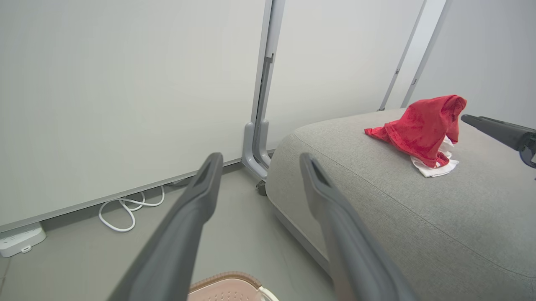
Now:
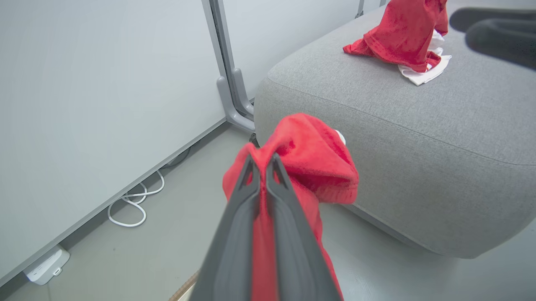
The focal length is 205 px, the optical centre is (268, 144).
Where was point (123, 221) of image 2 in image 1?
[111, 222]
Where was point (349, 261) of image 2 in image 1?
out of view
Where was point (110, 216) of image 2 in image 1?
[100, 214]
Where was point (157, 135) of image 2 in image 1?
[179, 152]
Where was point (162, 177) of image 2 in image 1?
[164, 193]
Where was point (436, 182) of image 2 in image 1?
[432, 271]
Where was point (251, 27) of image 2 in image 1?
[289, 92]
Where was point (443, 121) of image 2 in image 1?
[445, 213]
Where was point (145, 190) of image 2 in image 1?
[143, 199]
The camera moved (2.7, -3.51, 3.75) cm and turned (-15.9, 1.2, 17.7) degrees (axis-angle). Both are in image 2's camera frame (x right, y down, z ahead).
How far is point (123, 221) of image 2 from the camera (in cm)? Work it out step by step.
Same point in image 1: (111, 222)
Lens distortion: too large to triangulate
Depth ≈ 62.2 cm
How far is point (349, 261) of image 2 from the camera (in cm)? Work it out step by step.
Same point in image 1: out of view, so can't triangulate
Depth ≈ 48.6 cm
